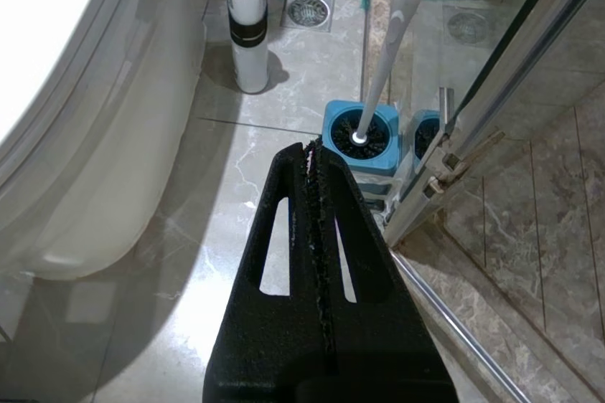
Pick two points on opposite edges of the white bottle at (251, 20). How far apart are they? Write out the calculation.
Real span ≈ 5.8 cm
Opposite edges: (228, 20), (268, 20)
Apparent span = 268 − 228 = 40 px
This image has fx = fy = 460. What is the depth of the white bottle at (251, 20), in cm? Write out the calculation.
Distance = focal length × real span ÷ apparent span = 460 × 5.8 ÷ 40 = 66.7 cm
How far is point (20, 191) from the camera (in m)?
0.353
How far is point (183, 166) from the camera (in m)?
0.773
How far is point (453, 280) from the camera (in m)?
0.645
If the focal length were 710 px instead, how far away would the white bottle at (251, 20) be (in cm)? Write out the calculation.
Distance = focal length × real span ÷ apparent span = 710 × 5.8 ÷ 40 = 103.0 cm
